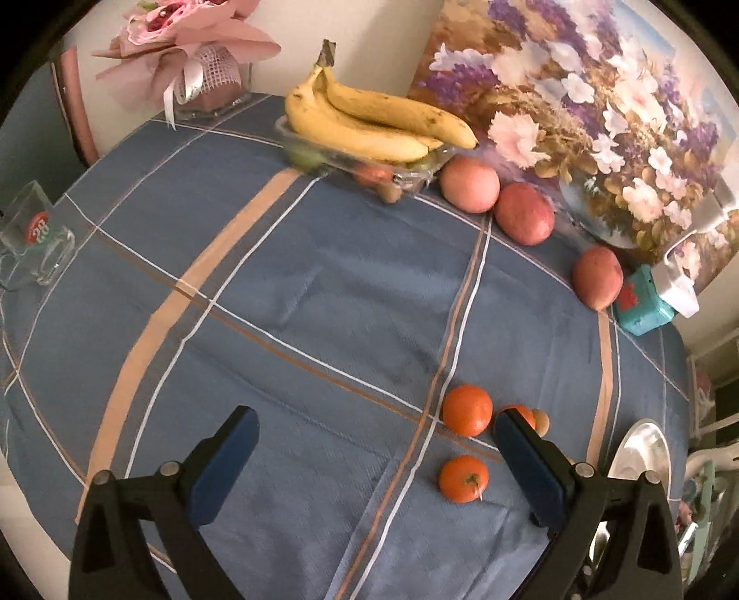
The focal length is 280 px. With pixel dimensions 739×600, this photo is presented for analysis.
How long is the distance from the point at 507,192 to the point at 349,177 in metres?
0.178

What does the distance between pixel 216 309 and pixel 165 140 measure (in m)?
0.340

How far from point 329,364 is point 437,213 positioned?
198 millimetres

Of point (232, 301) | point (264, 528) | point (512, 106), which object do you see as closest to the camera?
point (264, 528)

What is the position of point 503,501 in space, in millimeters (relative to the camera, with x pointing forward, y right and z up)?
(179, 104, -143)

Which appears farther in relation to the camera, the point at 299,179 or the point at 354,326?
the point at 299,179

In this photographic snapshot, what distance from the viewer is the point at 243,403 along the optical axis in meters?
0.174

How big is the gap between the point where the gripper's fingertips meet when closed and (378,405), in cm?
6.7

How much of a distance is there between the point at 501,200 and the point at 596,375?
0.746 ft

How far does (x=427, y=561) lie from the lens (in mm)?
150

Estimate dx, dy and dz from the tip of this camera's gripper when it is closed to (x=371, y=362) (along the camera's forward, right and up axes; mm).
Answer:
(75, -2, 7)

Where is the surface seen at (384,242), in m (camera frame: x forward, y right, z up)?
(0.252, 0.010, 0.074)

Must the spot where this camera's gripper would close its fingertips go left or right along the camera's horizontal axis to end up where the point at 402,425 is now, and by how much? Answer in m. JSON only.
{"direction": "right", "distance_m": 0.020}

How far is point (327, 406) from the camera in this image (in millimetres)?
186

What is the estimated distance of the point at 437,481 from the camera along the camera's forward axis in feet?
0.586

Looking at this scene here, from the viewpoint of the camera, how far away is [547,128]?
0.228 m

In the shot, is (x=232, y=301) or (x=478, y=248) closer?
(x=232, y=301)

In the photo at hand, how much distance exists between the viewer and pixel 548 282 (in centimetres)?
28.0

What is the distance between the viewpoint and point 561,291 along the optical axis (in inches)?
11.04

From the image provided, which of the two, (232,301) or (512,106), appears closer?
(232,301)

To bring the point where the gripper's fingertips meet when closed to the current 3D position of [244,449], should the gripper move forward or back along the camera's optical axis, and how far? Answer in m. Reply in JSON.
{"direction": "back", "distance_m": 0.042}

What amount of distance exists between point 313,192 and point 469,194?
0.544ft

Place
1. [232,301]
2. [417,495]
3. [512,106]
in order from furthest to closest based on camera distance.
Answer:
[512,106] → [232,301] → [417,495]

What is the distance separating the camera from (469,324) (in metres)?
0.235

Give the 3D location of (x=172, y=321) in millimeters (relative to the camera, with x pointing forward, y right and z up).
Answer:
(184, -160, 1)

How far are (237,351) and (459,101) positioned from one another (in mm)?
352

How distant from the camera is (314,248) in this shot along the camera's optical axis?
23.6 centimetres
